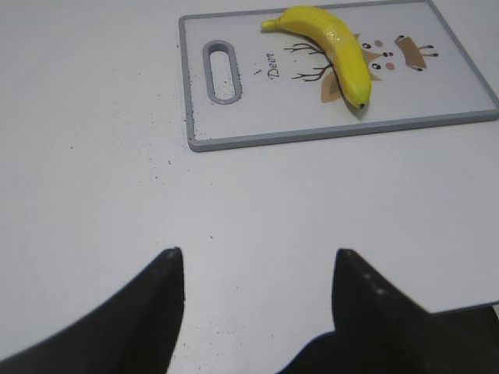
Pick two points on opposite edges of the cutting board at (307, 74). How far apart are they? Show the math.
Real size ≈ 35.1 cm
Endpoints: (184, 84), (471, 61)
Size in pixels = √((471 - 184)² + (84 - 61)²) = 288 px
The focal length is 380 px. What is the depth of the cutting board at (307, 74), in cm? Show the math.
Distance = focal length · real size / size in pixels = 380 · 35.1 / 288 = 46.3 cm
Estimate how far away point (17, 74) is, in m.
0.48
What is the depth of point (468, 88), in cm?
45.0
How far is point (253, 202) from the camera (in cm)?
37.9
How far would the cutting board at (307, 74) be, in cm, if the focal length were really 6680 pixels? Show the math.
Distance = focal length · real size / size in pixels = 6680 · 35.1 / 288 = 814.1 cm
